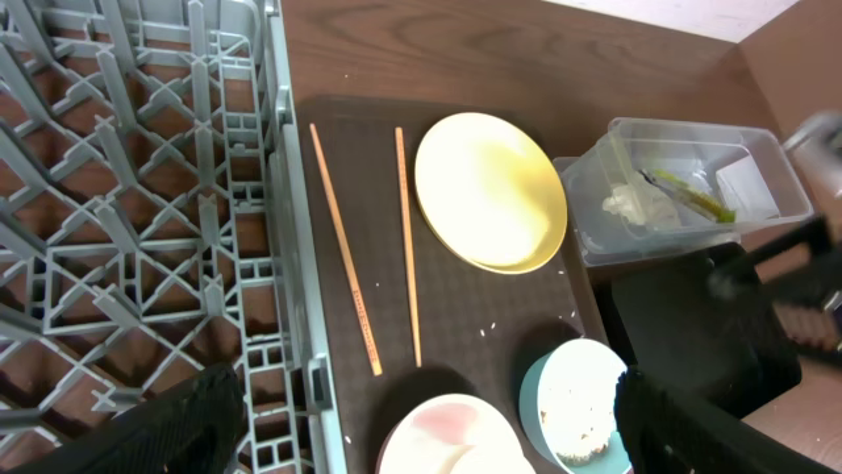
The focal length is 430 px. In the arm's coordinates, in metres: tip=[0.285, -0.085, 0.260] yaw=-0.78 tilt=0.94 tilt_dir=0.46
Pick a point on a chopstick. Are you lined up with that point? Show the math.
Chopstick: pixel (317, 144)
Spot straight below the gripper: (280, 410)
Offset right in the picture ≈ 0.001 m
Offset up in the picture ≈ 0.233 m
Picture right, in the arm's axes = (cos(yaw), sin(yaw)) = (cos(-0.78), sin(-0.78)) = (0.711, -0.703)
Picture up, in the arm's axes = (-sin(yaw), cos(yaw)) = (0.703, 0.711)
Move = offset right · picture right + offset up · picture up = 0.001 · (0.711, -0.703) + 0.233 · (0.703, 0.711) = (0.165, 0.165) m
Target = tip + move = (0.285, -0.085) + (0.165, 0.165) = (0.450, 0.080) m
Length of the move = √(0.165² + 0.165²) = 0.233 m
Lined up (within 0.02 m)? 0.233 ≥ 0.02, so no
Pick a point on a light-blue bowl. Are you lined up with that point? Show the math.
Light-blue bowl: pixel (586, 353)
Spot straight below the gripper: (280, 410)
Offset right in the picture ≈ 0.283 m
Offset up in the picture ≈ 0.058 m
Picture right, in the arm's axes = (cos(yaw), sin(yaw)) = (cos(-0.78), sin(-0.78)) = (0.711, -0.703)
Picture up, in the arm's axes = (-sin(yaw), cos(yaw)) = (0.703, 0.711)
Move = offset right · picture right + offset up · picture up = 0.283 · (0.711, -0.703) + 0.058 · (0.703, 0.711) = (0.242, -0.158) m
Target = tip + move = (0.285, -0.085) + (0.242, -0.158) = (0.527, -0.243) m
Length of the move = √(0.242² + (-0.158)²) = 0.289 m
Lined up (within 0.02 m)? 0.289 ≥ 0.02, so no
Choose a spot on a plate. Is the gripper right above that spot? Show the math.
Plate: pixel (492, 202)
Spot straight below the gripper: (280, 410)
Offset right in the picture ≈ 0.192 m
Offset up in the picture ≈ 0.214 m
Picture right, in the arm's axes = (cos(yaw), sin(yaw)) = (cos(-0.78), sin(-0.78)) = (0.711, -0.703)
Picture up, in the arm's axes = (-sin(yaw), cos(yaw)) = (0.703, 0.711)
Move = offset right · picture right + offset up · picture up = 0.192 · (0.711, -0.703) + 0.214 · (0.703, 0.711) = (0.287, 0.017) m
Target = tip + move = (0.285, -0.085) + (0.287, 0.017) = (0.572, -0.068) m
Length of the move = √(0.287² + 0.017²) = 0.288 m
Lined up (within 0.02 m)? 0.288 ≥ 0.02, so no
